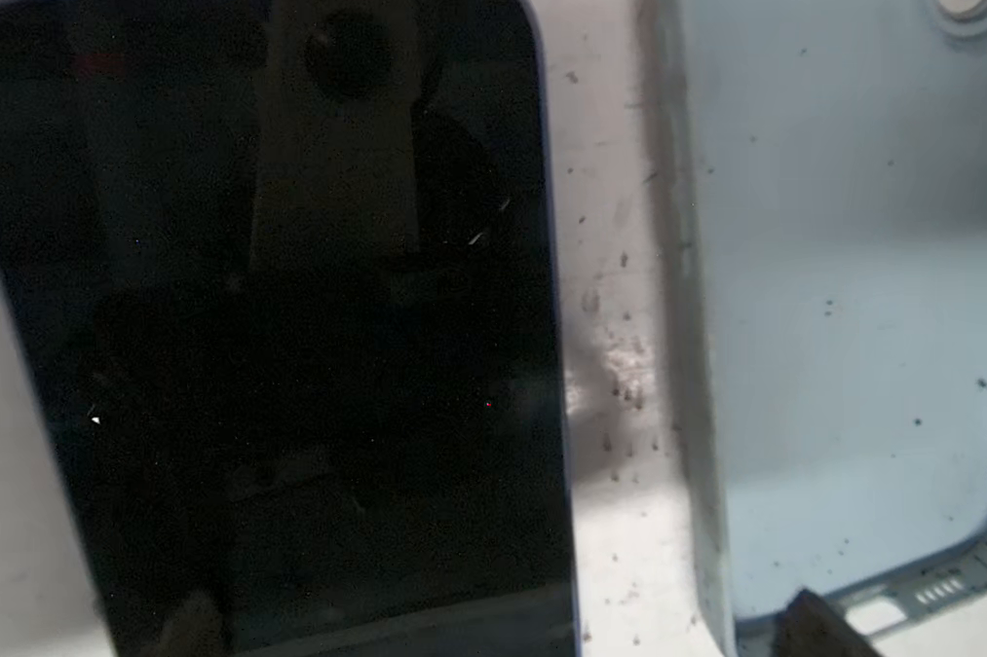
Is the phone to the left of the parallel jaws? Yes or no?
yes

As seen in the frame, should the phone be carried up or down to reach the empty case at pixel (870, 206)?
up

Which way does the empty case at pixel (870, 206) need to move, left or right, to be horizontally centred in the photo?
left

